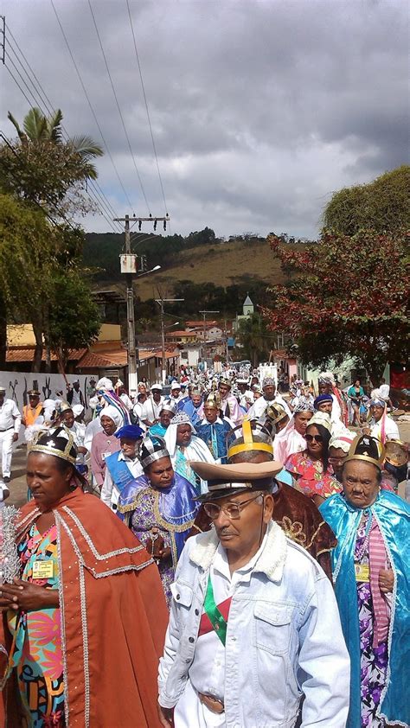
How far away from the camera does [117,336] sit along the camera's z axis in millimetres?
55281

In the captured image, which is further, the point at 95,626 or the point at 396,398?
the point at 396,398

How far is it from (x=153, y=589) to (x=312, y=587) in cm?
162

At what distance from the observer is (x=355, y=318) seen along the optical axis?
15836mm

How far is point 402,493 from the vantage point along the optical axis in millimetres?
9820

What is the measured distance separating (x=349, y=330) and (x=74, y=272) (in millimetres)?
18324

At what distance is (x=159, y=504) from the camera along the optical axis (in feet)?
16.5

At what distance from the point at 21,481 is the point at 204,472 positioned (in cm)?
1202

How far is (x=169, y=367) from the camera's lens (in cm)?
7756

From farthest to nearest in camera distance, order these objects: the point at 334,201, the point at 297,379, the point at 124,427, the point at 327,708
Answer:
the point at 297,379 > the point at 334,201 > the point at 124,427 > the point at 327,708

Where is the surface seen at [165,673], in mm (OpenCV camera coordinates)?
(-160, 1254, 2648)

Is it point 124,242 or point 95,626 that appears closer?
point 95,626

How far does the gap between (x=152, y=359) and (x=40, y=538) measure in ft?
191

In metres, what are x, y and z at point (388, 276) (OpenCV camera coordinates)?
(4.56, -2.18, 16.20)

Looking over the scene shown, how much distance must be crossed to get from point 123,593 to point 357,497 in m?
1.59

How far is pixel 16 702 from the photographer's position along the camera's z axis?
3.45m

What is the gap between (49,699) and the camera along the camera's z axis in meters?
3.38

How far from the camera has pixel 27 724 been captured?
136 inches

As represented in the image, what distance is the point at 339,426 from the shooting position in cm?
657

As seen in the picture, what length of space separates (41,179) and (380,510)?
85.3ft

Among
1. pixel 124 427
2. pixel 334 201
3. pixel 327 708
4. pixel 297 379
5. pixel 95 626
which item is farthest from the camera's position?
pixel 297 379

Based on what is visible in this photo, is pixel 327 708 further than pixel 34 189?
No

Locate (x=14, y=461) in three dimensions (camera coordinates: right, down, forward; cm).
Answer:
(-487, 248, 1667)
